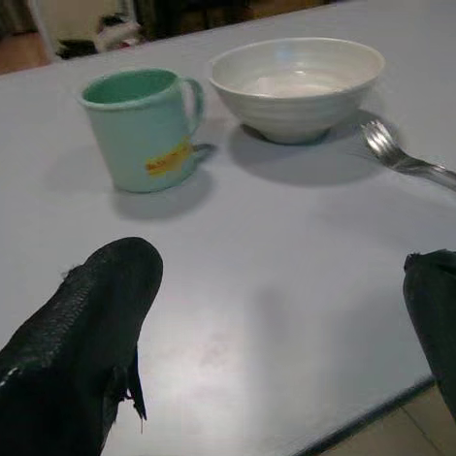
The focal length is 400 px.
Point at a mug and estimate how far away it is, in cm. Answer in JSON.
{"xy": [142, 131], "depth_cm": 28.9}
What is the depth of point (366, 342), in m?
0.209
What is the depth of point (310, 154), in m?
0.354
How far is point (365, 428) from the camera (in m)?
0.178
